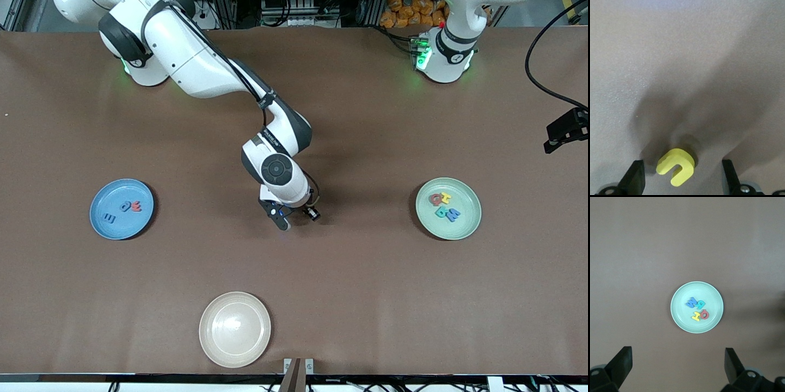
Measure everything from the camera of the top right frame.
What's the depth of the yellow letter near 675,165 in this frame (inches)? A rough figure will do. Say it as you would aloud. Six inches.
